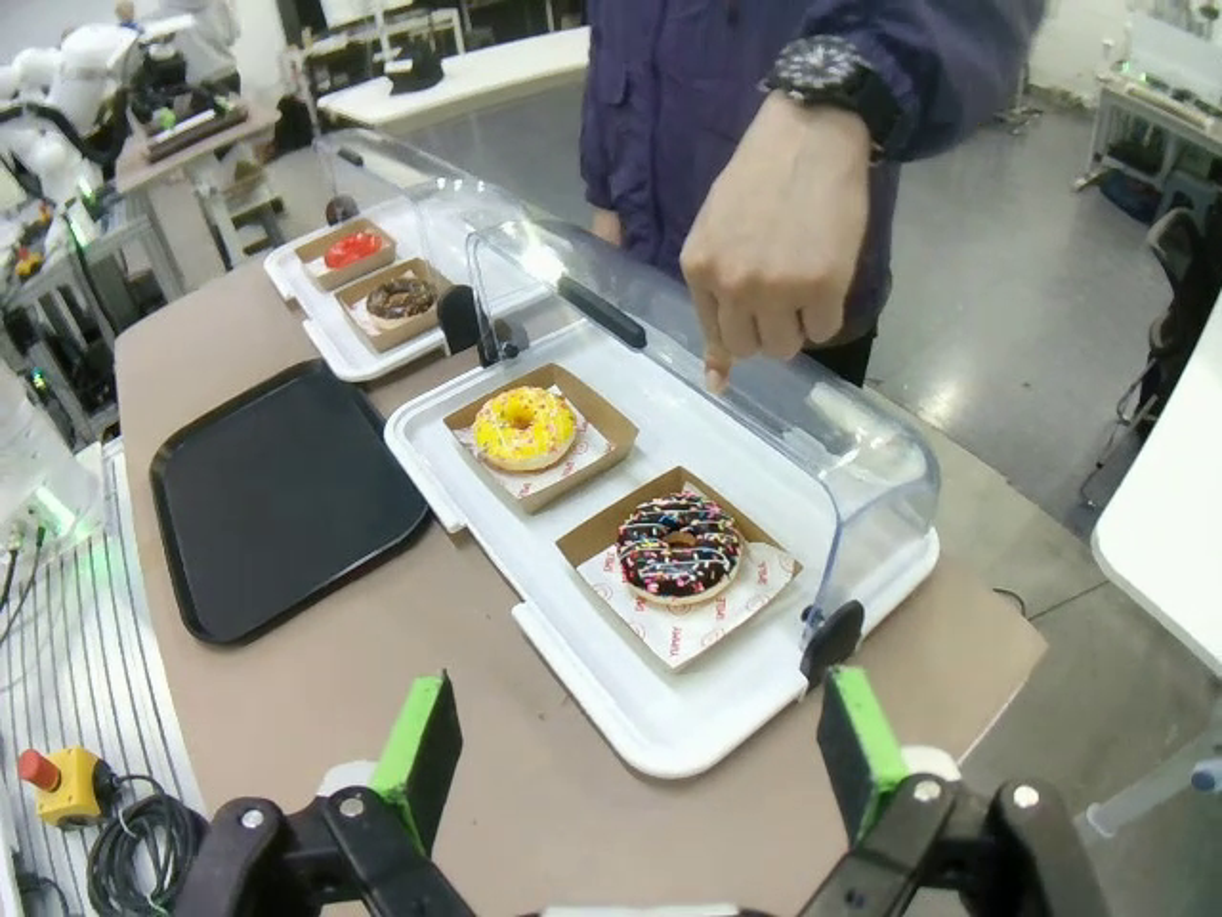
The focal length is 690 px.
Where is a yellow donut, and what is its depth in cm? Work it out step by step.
Pixel: (527, 425)
Edges: (474, 429), (575, 429)
Apparent size = 575 - 474 = 101 px
Actual size ~ 9.2 cm
Distance from the camera = focal length * actual size / apparent size = 690 * 9.2 / 101 = 62.9 cm
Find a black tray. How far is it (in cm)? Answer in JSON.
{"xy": [281, 495], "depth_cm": 63.7}
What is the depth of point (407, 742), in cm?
11.5
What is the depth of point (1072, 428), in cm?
167.0
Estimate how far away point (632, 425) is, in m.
0.61
